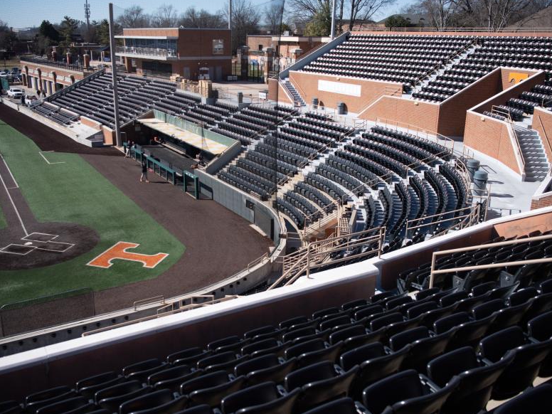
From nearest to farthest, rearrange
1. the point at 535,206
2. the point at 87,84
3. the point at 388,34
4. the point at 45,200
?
the point at 535,206 < the point at 45,200 < the point at 388,34 < the point at 87,84

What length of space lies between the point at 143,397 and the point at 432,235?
10483 mm

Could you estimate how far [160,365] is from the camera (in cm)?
639

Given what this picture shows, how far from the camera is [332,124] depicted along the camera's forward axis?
29.7 metres

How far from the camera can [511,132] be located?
810 inches

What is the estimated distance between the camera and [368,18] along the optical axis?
62132mm

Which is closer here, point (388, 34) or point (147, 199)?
point (147, 199)

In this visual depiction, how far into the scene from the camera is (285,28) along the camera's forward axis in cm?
4135

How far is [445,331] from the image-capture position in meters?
5.65

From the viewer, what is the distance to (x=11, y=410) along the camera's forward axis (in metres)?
5.32

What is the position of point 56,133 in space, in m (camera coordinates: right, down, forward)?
(-18.96, -6.36, 42.68)

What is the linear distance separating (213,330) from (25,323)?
7289 millimetres

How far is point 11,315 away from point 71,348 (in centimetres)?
741

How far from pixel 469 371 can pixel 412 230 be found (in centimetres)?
1092

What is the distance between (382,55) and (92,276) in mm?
28022

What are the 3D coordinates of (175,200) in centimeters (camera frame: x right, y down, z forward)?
(-528, -36, 2597)

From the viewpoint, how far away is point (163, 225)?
22.2 meters

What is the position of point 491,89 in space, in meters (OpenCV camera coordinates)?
(11.96, -6.51, 27.67)

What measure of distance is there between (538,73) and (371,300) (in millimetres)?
22366

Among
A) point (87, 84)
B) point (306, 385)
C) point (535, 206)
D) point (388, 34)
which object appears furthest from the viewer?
point (87, 84)

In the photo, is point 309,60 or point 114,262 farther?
point 309,60

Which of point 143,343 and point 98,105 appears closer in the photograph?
point 143,343

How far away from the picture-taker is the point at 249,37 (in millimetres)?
22303
